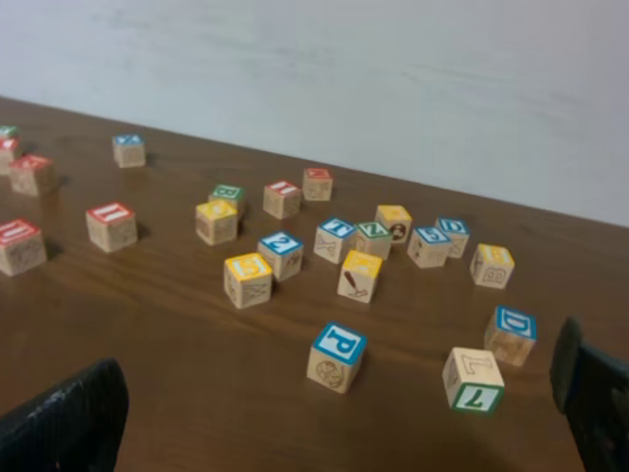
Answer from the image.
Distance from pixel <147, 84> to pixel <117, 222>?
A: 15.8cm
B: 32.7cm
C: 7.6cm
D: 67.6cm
B
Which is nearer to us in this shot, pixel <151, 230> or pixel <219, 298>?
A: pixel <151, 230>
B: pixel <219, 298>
B
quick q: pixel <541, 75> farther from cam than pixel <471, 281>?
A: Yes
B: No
A
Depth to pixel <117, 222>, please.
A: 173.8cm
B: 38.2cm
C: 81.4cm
B
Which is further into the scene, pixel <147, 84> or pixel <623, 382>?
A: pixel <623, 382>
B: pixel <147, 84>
B
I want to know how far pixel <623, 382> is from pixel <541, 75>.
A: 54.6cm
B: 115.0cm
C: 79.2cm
A
